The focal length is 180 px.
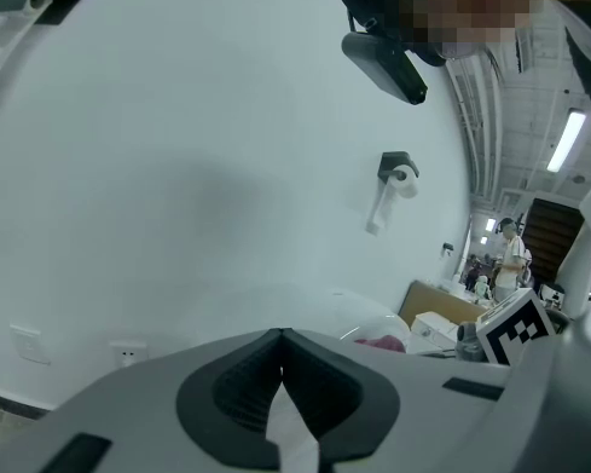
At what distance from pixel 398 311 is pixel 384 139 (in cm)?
115.2

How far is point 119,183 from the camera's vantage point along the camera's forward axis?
0.724 feet

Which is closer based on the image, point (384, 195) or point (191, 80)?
point (191, 80)

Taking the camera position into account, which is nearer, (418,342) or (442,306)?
(418,342)

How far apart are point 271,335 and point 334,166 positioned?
496 millimetres

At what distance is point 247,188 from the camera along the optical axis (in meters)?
0.37

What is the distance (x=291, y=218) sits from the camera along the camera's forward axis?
45.2 centimetres

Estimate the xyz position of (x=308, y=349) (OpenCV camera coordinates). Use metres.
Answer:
(0.007, 0.054, 0.081)

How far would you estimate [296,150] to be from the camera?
1.374 feet

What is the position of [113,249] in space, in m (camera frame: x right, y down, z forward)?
(-0.317, 0.023, 0.232)

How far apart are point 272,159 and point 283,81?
0.20 meters

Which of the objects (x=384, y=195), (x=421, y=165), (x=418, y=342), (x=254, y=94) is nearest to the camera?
(x=254, y=94)

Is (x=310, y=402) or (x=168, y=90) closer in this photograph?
(x=310, y=402)

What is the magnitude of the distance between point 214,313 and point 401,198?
2.921 ft

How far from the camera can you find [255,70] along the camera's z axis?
312mm

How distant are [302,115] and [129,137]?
375 mm

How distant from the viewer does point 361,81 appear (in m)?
0.51

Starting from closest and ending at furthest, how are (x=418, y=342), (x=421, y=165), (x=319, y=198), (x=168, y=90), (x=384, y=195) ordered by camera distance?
1. (x=168, y=90)
2. (x=319, y=198)
3. (x=384, y=195)
4. (x=418, y=342)
5. (x=421, y=165)

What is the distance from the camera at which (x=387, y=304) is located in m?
1.01

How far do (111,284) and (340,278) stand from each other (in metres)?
0.64

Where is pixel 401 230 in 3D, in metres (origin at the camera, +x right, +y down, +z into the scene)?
(0.545, -0.032, 0.882)

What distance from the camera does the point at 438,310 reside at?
3.373 feet

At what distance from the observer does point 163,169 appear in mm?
263
